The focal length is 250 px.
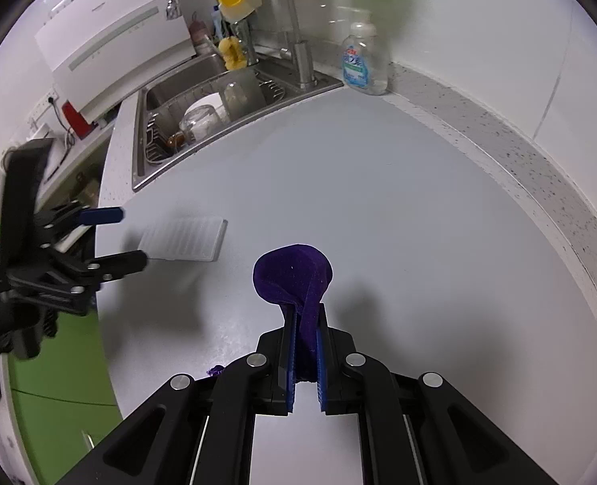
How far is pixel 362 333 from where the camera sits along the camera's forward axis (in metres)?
0.176

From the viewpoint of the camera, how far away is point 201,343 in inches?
7.50

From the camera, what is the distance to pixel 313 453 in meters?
0.133

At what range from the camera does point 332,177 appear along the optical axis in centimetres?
25.8

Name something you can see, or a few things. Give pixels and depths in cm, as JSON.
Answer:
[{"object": "purple drawstring pouch", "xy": [293, 277], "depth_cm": 11.9}, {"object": "soap bottle", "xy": [361, 67], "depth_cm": 30.4}, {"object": "lid", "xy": [183, 239], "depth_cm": 24.9}, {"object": "steel sink", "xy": [195, 69], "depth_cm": 73.6}]

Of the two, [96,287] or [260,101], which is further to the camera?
[260,101]

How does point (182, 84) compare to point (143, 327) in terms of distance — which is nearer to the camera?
point (143, 327)

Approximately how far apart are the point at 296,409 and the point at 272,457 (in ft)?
0.159

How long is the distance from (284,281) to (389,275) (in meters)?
0.112

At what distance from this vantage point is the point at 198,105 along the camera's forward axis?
47.6 centimetres

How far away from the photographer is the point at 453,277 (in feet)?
0.598

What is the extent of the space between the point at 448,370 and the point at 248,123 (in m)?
0.398

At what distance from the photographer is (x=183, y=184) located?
0.980ft

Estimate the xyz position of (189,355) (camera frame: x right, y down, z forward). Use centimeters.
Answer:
(-9.8, 9.9, 18.7)

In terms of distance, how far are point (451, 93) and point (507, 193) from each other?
154 millimetres

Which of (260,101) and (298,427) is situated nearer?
(298,427)

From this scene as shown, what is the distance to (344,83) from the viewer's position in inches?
14.84

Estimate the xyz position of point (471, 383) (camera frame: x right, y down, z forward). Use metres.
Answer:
(0.137, 0.111, 0.136)
